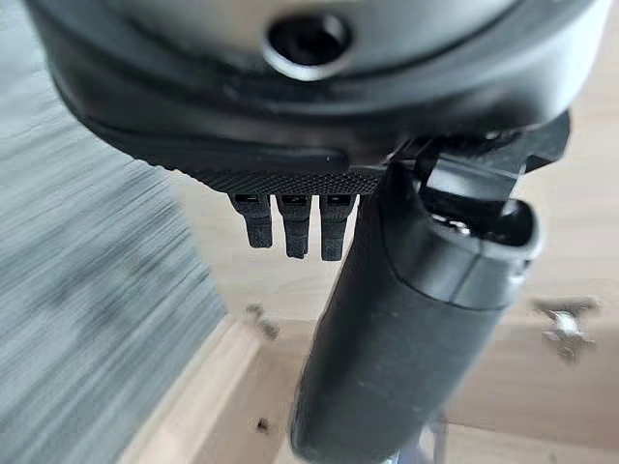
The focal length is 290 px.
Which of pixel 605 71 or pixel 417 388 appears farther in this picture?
pixel 605 71

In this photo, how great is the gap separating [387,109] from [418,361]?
55 mm

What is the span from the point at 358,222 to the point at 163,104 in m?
0.04

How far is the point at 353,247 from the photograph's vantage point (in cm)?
6.9

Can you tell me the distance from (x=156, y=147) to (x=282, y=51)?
0.115 feet

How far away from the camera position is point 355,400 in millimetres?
78

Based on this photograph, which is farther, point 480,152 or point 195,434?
point 195,434

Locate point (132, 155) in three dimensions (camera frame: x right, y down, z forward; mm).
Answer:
(-47, -22, 74)

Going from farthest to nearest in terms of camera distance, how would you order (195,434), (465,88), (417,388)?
(195,434)
(417,388)
(465,88)

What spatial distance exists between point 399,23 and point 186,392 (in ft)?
1.75

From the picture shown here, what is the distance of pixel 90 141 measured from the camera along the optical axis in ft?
1.44

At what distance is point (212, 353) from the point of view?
1.583 feet

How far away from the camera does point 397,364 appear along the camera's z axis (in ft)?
0.23

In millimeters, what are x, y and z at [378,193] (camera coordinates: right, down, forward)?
(12, -10, 62)

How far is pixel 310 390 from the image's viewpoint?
0.297 feet

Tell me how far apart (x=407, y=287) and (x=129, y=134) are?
0.07 metres

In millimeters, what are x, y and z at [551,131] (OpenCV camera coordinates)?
(47, -23, 60)

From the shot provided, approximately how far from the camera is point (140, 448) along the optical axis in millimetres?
408

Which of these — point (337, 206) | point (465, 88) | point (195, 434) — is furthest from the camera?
point (195, 434)

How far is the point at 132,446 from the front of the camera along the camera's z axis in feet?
1.33

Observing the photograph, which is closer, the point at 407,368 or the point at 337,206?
the point at 407,368

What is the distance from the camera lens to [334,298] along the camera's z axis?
7.8 cm
